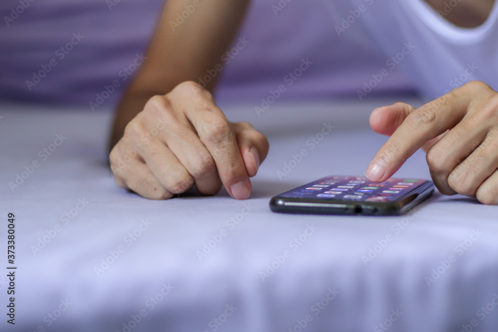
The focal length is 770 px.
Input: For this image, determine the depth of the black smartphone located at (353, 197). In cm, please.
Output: 43.9 centimeters
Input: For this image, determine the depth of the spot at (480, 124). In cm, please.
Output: 46.4 centimeters
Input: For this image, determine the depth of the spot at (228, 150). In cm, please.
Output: 48.0 centimeters
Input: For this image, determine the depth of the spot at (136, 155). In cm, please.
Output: 51.3 centimeters
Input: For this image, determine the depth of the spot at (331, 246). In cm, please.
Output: 39.3 centimeters
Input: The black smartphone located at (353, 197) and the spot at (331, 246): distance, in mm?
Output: 54 millimeters
